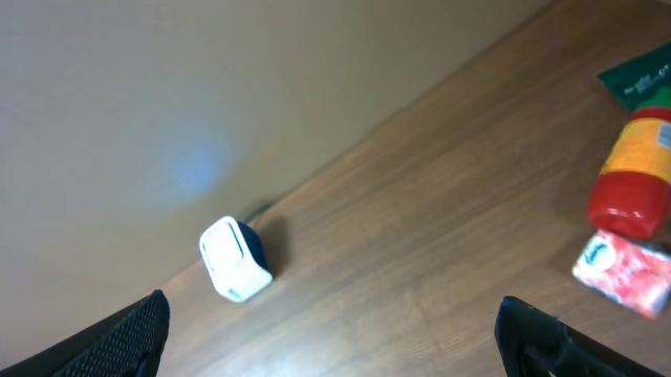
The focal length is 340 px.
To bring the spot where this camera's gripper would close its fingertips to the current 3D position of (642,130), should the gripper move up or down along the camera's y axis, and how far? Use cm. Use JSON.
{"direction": "up", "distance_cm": 9.5}

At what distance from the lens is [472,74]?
571 millimetres

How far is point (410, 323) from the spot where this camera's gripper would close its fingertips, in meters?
0.386

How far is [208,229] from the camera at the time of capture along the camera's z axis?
2.001 ft

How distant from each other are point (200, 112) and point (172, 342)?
0.461m

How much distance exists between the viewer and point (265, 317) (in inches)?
22.33

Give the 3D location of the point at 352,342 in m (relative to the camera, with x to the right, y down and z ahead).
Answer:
(0.028, 0.216, 0.469)

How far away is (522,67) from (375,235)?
0.348m

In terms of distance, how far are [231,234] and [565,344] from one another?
56.8cm

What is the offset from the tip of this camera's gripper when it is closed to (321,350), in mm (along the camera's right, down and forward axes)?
(-16, 200, 394)

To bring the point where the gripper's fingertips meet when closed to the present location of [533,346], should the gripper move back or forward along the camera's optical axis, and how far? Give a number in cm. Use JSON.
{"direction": "back", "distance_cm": 1.7}

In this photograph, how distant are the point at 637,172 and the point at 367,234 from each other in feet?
1.093

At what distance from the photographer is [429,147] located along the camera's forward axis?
552 mm

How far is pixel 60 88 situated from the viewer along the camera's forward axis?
1.328 ft

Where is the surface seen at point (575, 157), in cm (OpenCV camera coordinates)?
(30.7, -3.8, 42.7)

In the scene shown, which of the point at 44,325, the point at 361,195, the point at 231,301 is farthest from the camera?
the point at 44,325

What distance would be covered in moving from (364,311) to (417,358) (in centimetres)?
9.5

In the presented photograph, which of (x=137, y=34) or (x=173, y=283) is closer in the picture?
(x=137, y=34)

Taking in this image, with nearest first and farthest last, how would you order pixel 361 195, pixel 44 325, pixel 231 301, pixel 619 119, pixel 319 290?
pixel 619 119
pixel 319 290
pixel 361 195
pixel 231 301
pixel 44 325

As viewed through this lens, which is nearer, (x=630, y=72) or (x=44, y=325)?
(x=630, y=72)

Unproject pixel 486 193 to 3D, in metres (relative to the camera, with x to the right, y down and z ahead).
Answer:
(0.213, 0.008, 0.467)

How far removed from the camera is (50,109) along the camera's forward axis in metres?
0.419

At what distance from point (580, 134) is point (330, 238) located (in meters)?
0.384

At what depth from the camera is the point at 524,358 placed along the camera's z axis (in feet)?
0.268

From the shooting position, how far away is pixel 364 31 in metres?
0.481

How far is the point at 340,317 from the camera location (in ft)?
1.628

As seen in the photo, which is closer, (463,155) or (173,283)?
(463,155)
